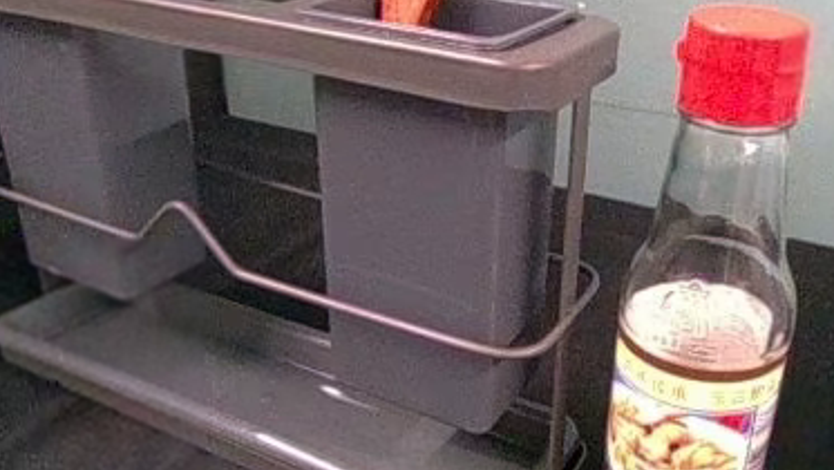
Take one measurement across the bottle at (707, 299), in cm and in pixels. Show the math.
Real span ~ 4.4 cm
Opposite edges: (627, 283), (795, 317)
Span in the image = sqrt((795 - 627)**2 + (317 - 283)**2) = 171 px
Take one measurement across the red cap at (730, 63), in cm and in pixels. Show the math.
Real span ~ 2.8 cm
Opposite edges: (679, 56), (803, 73)
Span in the image = sqrt((803 - 679)**2 + (73 - 56)**2) = 125 px
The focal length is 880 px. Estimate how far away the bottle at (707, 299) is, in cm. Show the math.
Distance = focal length * real span / span in the image = 880 * 4.4 / 171 = 22.6 cm
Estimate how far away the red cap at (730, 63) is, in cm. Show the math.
Distance = focal length * real span / span in the image = 880 * 2.8 / 125 = 19.7 cm
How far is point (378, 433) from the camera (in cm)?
31.0
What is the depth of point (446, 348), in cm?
25.2
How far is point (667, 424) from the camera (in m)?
0.233
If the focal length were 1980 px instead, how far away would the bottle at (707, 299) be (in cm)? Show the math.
Distance = focal length * real span / span in the image = 1980 * 4.4 / 171 = 50.9 cm
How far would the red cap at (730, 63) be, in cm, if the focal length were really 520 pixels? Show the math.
Distance = focal length * real span / span in the image = 520 * 2.8 / 125 = 11.6 cm
